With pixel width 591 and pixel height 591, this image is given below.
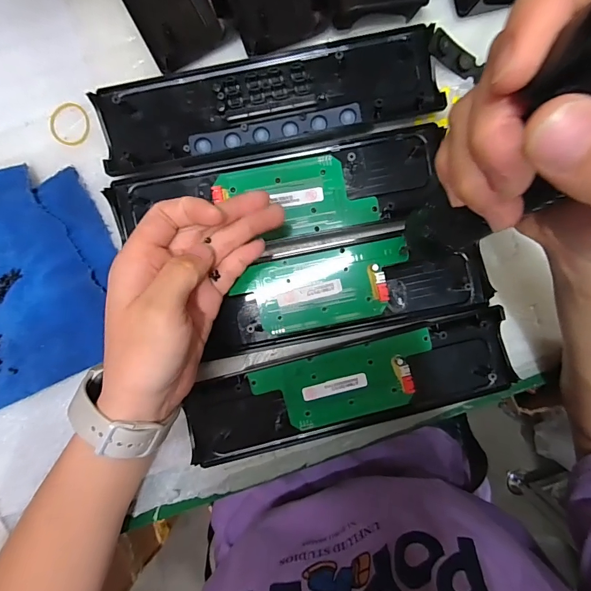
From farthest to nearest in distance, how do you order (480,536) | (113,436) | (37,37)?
1. (37,37)
2. (480,536)
3. (113,436)

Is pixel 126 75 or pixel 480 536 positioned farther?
pixel 126 75

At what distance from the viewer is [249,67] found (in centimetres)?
29.6

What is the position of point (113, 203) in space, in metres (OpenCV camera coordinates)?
(-0.133, -0.067, 0.300)

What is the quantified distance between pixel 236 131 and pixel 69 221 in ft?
0.47

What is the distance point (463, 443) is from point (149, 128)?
0.43 m

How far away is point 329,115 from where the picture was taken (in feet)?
0.96

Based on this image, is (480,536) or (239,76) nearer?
(480,536)

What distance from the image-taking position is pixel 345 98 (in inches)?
11.48

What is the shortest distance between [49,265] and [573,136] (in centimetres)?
33.1

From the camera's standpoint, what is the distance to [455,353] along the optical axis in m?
0.29

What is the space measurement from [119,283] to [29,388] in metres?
0.17

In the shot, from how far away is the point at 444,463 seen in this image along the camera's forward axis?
384mm

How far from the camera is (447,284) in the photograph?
289 millimetres

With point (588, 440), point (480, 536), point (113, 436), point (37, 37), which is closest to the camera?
point (113, 436)

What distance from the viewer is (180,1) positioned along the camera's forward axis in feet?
0.98

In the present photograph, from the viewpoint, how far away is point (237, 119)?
0.30 meters

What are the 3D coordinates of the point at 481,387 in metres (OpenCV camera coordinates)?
(0.145, 0.072, 0.289)

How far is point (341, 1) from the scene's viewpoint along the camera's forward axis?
282 millimetres

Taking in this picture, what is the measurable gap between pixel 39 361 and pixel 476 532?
0.34 meters

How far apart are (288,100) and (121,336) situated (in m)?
0.21

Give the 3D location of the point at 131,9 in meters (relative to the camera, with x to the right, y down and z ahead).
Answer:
(-0.120, -0.210, 0.304)
